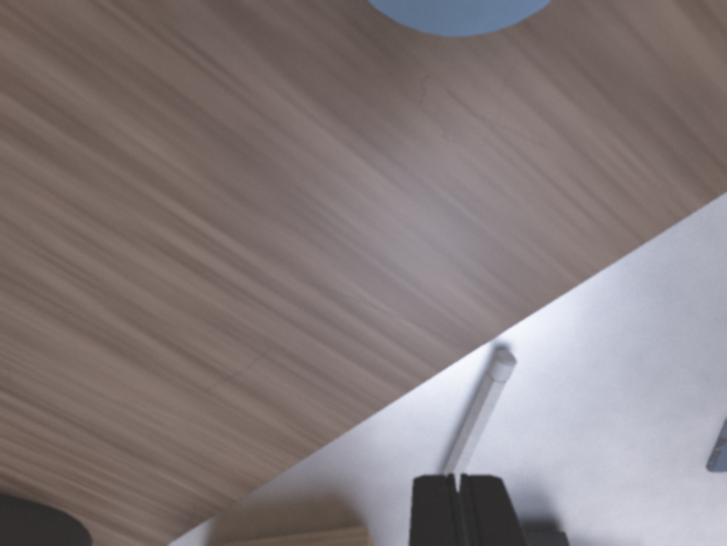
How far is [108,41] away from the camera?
0.151 metres

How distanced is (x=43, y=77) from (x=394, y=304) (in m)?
0.116

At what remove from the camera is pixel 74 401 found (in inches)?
8.51

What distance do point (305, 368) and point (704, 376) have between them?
13.7cm

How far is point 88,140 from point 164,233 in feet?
0.107

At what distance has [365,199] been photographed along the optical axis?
0.569 ft

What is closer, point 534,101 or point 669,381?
point 534,101

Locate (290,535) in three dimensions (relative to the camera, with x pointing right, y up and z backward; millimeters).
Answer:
(-31, -111, -256)

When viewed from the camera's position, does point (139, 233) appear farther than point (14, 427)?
No

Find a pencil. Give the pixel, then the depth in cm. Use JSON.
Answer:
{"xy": [480, 411], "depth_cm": 20.8}

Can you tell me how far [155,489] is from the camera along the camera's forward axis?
0.793ft

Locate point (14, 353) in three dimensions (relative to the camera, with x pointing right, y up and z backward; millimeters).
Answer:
(-117, -27, -204)

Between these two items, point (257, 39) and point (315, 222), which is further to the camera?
point (315, 222)

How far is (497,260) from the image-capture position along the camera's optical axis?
0.184 metres

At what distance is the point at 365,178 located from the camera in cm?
17.0

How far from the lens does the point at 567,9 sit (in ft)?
0.480

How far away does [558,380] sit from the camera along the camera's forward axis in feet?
0.689

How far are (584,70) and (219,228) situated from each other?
0.108 metres
